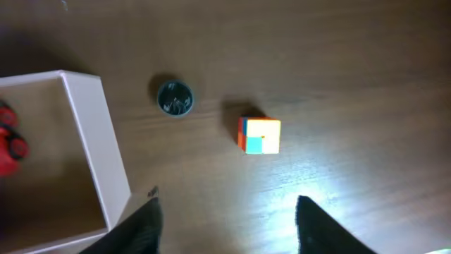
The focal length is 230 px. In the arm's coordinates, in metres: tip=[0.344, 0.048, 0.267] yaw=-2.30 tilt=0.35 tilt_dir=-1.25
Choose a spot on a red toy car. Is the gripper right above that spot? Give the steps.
Red toy car: pixel (13, 144)
Spot straight below the gripper: (193, 126)
Error right in the picture: about -0.239 m
Error up in the picture: about -0.016 m
Picture right, in the arm's axes = (cos(yaw), sin(yaw)) = (cos(-2.30), sin(-2.30)) = (-0.666, -0.746)
Picture up, in the arm's axes = (-sin(yaw), cos(yaw)) = (0.746, -0.666)
Move = error right * picture right + error up * picture up = -0.239 * (-0.666, -0.746) + (-0.016) * (0.746, -0.666) = (0.147, 0.189) m
Goal = tip + move = (0.344, 0.048) + (0.147, 0.189) = (0.491, 0.237) m
Distance to move = sqrt(0.147^2 + 0.189^2) = 0.239 m
Lined up (within 0.02 m)? 0.239 >= 0.02, so no
